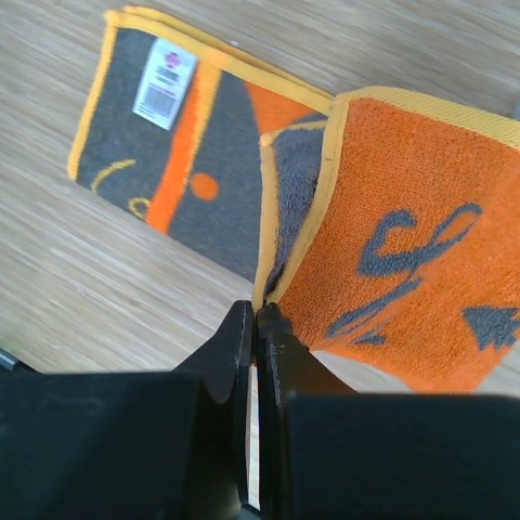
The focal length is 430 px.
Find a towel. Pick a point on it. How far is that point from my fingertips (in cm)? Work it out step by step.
Where the fingertips would meet: at (255, 311), depth: about 14.9 cm
Towel: at (186, 178), depth: about 28.3 cm
Ahead = object depth - fingertip depth = 28.3 - 14.9 = 13.4 cm
Right of the fingertips: about -4.8 cm
Down from the fingertips: about -7.2 cm
Total distance = sqrt(ahead^2 + right^2 + down^2) = sqrt(13.4^2 + (-4.8)^2 + (-7.2)^2) = 16.0 cm
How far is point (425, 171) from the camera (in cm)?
18.8
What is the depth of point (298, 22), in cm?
24.5
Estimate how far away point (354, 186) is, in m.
0.184
